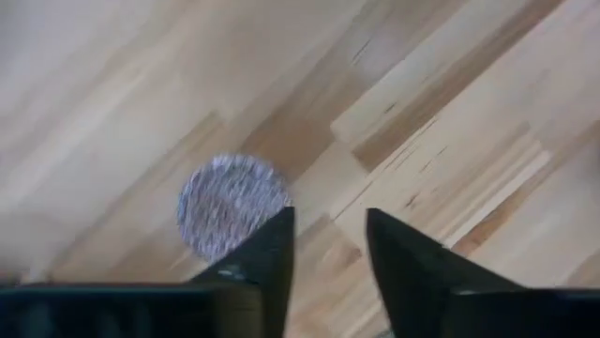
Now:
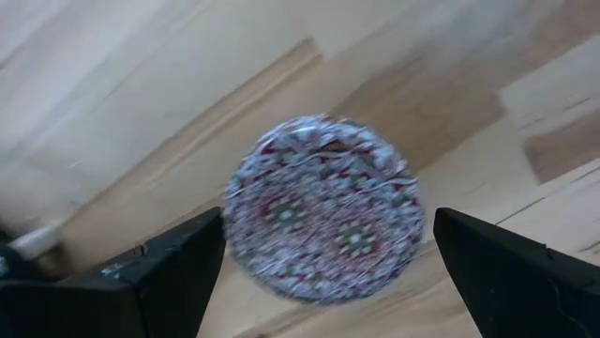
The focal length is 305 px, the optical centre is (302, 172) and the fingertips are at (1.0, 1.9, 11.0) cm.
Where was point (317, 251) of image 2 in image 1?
[235, 228]
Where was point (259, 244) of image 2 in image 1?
[201, 231]
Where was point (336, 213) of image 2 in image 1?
[241, 205]
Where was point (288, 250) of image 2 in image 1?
[218, 231]
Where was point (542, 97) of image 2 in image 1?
[356, 122]
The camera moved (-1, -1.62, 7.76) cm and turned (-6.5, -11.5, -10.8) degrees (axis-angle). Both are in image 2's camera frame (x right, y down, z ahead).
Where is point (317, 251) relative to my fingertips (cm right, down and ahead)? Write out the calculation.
Match in image 1: (235, 228)
Lens distortion: small
Without the rotation = (235, 228) rotated by (6.5, 11.5, 10.8) degrees = (292, 185)
Shift in y = 185 - 251 = -66 px
Pixels from centre = 185 - 172 = 13 px
Depth = (focal length × move down - pixels from centre × move ahead) / shift = (305 × (-1.62) - 13 × 7.76) / (-66) = (-494.1 - 100.88) / (-66) = -594.98 / (-66) = 9.0 cm
Right of the camera = (x - centre x) × depth / focal length = (317 - 302) × 9.0 / 305 = 0.4 cm
Down from the camera = (y - centre y) × depth / focal length = (251 - 172) × 9.0 / 305 = 2.3 cm
Offset = (right, down, depth) - fingertips = (0.4, 2.3, 9.0) - (1.0, 1.9, 11.0) = (-0.6, 0.4, -2.0) cm
Is that point where the fingertips would close? yes
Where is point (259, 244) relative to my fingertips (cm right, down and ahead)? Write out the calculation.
Match in image 1: (201, 231)
Lens distortion: small
Without the rotation = (201, 231) rotated by (6.5, 11.5, 10.8) degrees = (261, 181)
Shift in y = 181 - 244 = -63 px
Pixels from centre = 181 - 172 = 9 px
Depth = (focal length × move down - pixels from centre × move ahead) / shift = (305 × (-1.62) - 9 × 7.76) / (-63) = (-494.1 - 69.84) / (-63) = -563.94 / (-63) = 9.0 cm
Right of the camera = (x - centre x) × depth / focal length = (259 - 302) × 9.0 / 305 = -1.3 cm
Down from the camera = (y - centre y) × depth / focal length = (244 - 172) × 9.0 / 305 = 2.1 cm
Offset = (right, down, depth) - fingertips = (-1.3, 2.1, 9.0) - (1.0, 1.9, 11.0) = (-2.3, 0.2, -2.0) cm
Is that point where the fingertips would close? maybe
